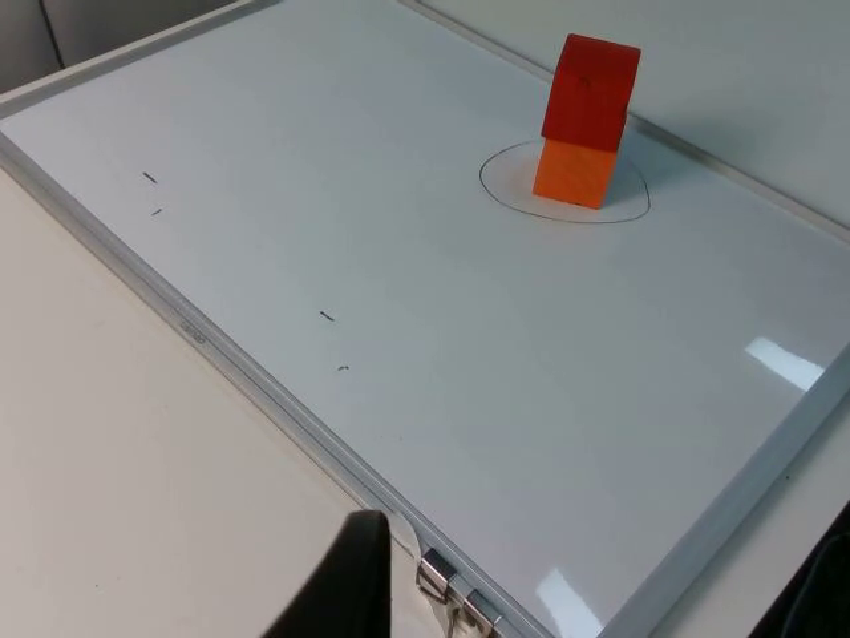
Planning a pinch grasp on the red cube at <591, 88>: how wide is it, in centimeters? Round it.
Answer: Approx. 5 cm.
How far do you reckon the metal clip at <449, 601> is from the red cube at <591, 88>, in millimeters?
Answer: Approx. 322 mm.
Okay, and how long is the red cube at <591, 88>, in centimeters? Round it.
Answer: Approx. 7 cm.
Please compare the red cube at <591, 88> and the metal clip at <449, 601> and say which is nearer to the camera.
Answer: The metal clip.
